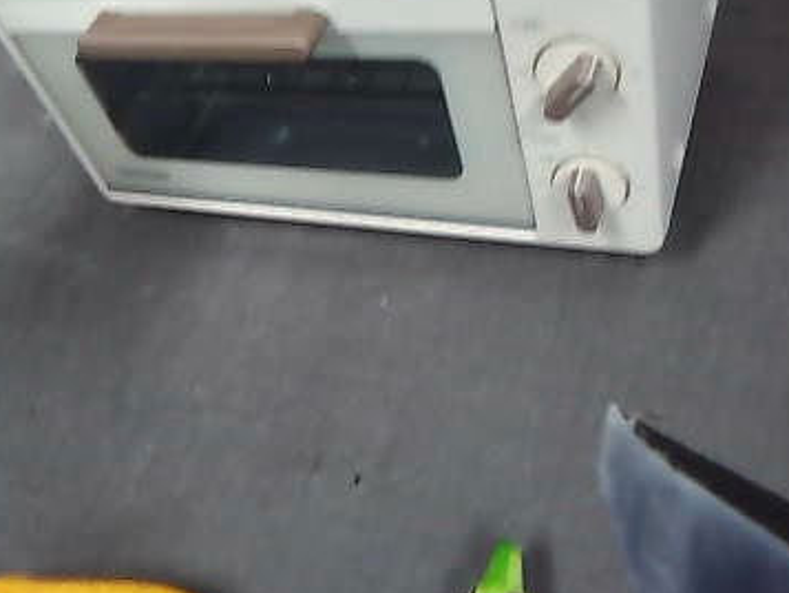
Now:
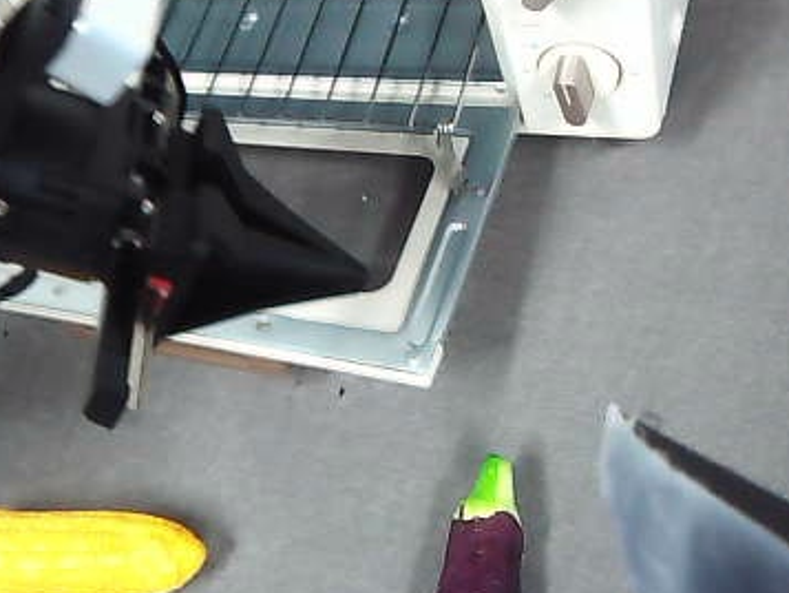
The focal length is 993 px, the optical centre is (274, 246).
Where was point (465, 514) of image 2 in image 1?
out of view
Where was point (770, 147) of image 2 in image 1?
[764, 271]
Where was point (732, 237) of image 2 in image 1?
[730, 351]
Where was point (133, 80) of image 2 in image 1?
moved
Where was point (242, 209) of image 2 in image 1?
moved
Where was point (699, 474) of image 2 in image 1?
on the gripper
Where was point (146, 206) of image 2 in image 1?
moved
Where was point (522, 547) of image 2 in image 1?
out of view
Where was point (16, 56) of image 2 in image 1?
moved
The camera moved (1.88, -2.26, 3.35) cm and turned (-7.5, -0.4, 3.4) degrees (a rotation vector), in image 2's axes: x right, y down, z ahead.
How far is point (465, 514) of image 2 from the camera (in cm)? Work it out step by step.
Same point in image 1: out of view, so can't triangulate
Depth ≈ 41.9 cm
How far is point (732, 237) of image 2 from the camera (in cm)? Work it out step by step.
Same point in image 1: (730, 351)
Lens distortion: small
With the camera's turn undone = (730, 351) rotated by (7.5, 0.4, -3.4) degrees = (738, 193)
Disparity in y = 193 - 237 = -44 px
Pixels from centre = 193 - 246 = -53 px
Depth = (focal length · move down - pixels from centre · move ahead) / disparity = (993 · (-2.26) - (-53) · 3.35) / (-44) = (-2244.18 - (-177.55)) / (-44) = -2066.63 / (-44) = 47.0 cm
